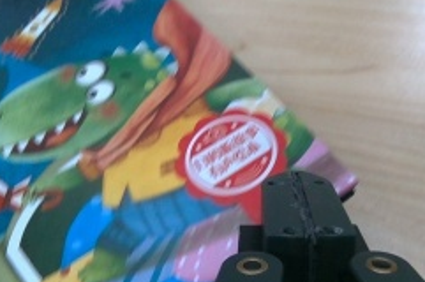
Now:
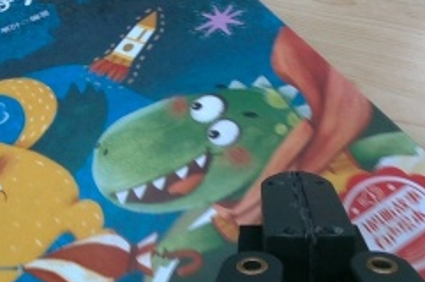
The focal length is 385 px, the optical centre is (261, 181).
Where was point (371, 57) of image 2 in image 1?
[262, 20]
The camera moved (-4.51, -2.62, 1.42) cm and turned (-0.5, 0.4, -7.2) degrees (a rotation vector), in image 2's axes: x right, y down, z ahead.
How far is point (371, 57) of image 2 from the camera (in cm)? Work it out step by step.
Match in image 1: (262, 20)
Lens distortion: small
With the camera's turn undone = (262, 20) rotated by (0.5, -0.4, 7.2) degrees = (280, 17)
Parallax in x = 280 - 371 = -91 px
Pixels from centre = 280 - 261 = 19 px
Depth = (focal length · move right - pixels from centre · move ahead) / parallax = (385 · (-4.51) - 19 · 1.42) / (-91) = (-1736.35 - 26.98) / (-91) = -1763.33 / (-91) = 19.4 cm
